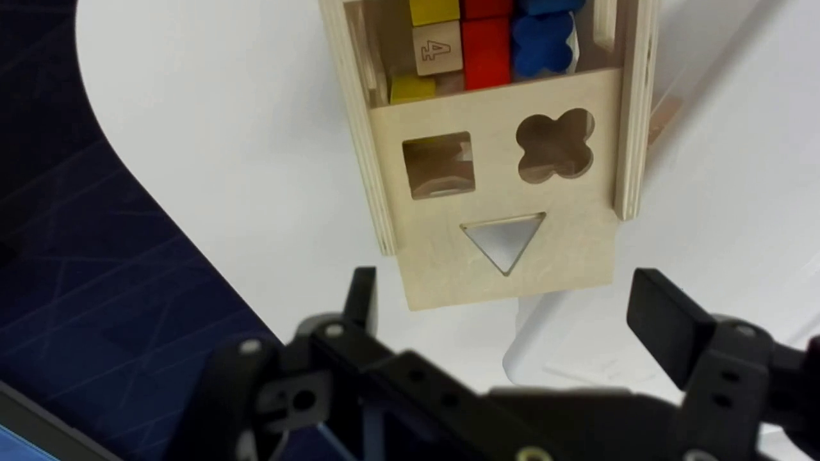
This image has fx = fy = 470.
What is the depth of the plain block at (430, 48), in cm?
30.0
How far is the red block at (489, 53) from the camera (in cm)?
28.6
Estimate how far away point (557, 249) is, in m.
0.273
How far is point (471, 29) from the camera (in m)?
0.286
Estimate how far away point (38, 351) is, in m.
1.520
